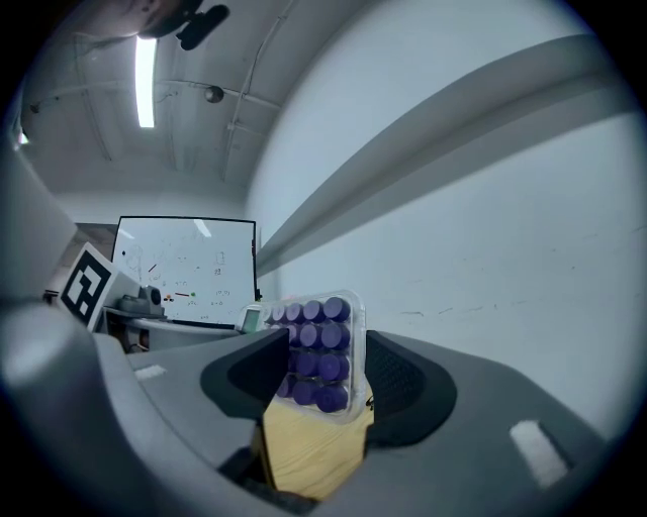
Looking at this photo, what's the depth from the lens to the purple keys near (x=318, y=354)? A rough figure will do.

The depth is 4 inches.

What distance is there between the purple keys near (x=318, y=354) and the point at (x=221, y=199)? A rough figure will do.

I get 112 inches.

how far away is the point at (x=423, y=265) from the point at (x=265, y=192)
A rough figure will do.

Around 50 inches.

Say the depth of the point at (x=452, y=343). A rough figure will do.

Close to 12 inches.

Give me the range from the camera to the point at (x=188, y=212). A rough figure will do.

I'd estimate 71 inches.

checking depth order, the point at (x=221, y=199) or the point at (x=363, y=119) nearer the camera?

It looks like the point at (x=363, y=119) is nearer.

